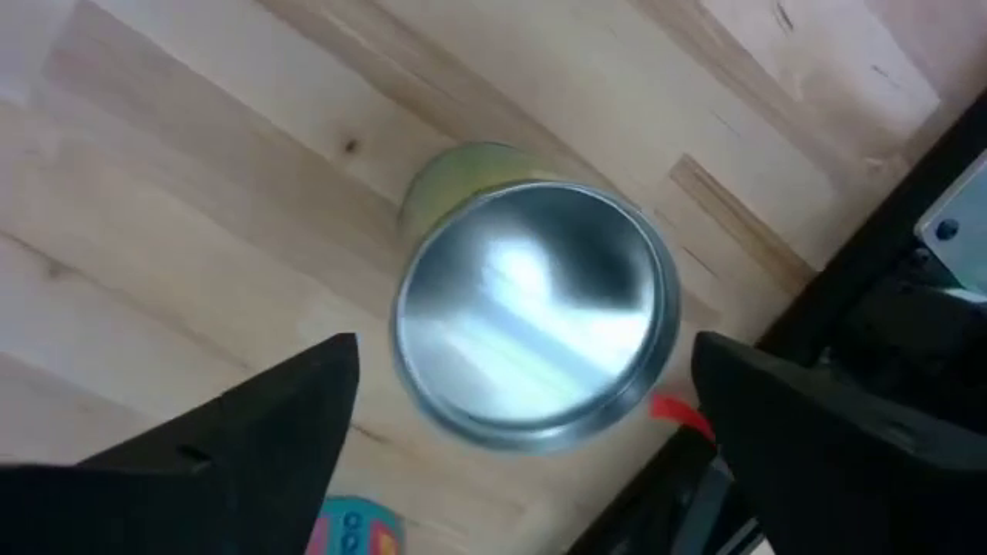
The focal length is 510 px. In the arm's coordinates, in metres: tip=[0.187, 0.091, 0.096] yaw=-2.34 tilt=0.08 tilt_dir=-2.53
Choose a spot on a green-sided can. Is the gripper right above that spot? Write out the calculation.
Green-sided can: pixel (532, 316)
Going straight down, the gripper lands at: (530, 329)
Offset right in the image ≈ 0.001 m
Offset up in the image ≈ 0.004 m
Image right, in the arm's axes = (cos(yaw), sin(yaw)) = (cos(-2.34), sin(-2.34)) = (-0.696, -0.718)
Image up, in the arm's axes = (-sin(yaw), cos(yaw)) = (0.718, -0.696)
Move = offset right * image right + offset up * image up = 0.001 * (-0.696, -0.718) + 0.004 * (0.718, -0.696) = (0.002, -0.004) m
New position = tip + move = (0.187, 0.091) + (0.002, -0.004) = (0.189, 0.087) m
Length of the move = sqrt(0.002^2 + (-0.004)^2) = 0.004 m
Lined up (within 0.02 m)? 0.004 < 0.02, so yes
